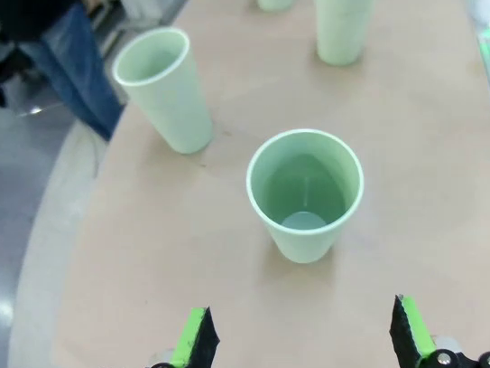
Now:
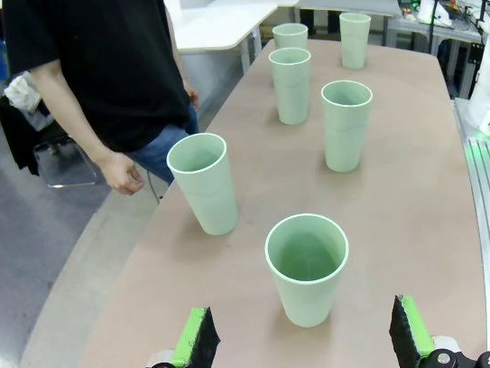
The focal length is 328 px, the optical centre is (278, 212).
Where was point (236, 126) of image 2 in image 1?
[206, 18]
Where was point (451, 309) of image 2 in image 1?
[472, 238]
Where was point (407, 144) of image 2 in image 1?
[413, 35]
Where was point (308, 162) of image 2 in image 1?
[295, 55]
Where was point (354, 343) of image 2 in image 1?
[362, 281]
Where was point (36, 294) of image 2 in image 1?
[20, 231]
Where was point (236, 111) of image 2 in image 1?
[206, 2]
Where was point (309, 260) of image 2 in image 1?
[305, 184]
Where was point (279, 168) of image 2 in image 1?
[260, 64]
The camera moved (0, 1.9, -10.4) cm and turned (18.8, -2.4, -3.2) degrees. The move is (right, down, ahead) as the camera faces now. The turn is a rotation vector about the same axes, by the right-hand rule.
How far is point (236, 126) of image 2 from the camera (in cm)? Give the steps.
Same point in image 1: (206, 18)
Lens distortion: too large to triangulate
Depth by eye ~ 76.1 cm
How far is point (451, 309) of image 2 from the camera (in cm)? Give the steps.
Same point in image 1: (472, 238)
Lens distortion: too large to triangulate
Depth by eye ~ 43.9 cm
